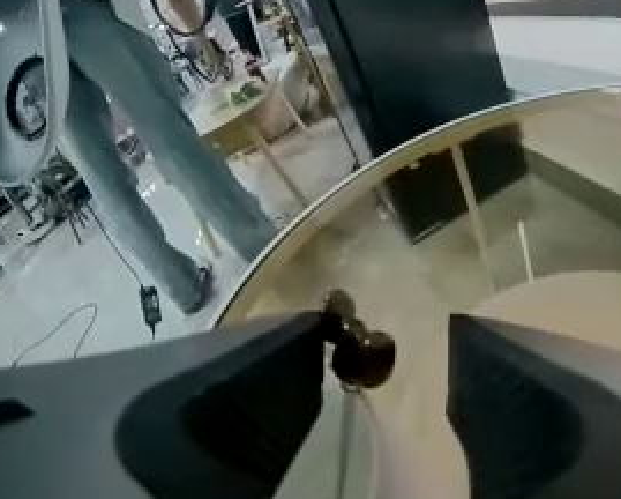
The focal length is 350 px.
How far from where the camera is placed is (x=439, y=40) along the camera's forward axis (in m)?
0.632

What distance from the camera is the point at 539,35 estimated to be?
0.644 m

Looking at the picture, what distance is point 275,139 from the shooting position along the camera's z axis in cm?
230.4

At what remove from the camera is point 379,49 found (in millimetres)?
630

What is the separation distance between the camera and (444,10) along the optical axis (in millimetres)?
593

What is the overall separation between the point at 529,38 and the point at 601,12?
0.206 metres

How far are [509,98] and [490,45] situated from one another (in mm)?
159

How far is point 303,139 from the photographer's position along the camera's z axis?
2087 mm

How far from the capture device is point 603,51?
0.442 metres

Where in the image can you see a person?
(155, 121)

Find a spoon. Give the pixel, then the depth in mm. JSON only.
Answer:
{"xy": [354, 354], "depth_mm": 105}

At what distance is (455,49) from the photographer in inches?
25.50

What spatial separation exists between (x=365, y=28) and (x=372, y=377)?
2.281 feet

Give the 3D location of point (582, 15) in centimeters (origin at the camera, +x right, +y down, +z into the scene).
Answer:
(70.6, -58.8, 59.0)

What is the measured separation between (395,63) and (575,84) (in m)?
0.383

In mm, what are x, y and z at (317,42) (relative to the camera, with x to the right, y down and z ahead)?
(-1, -487, 742)
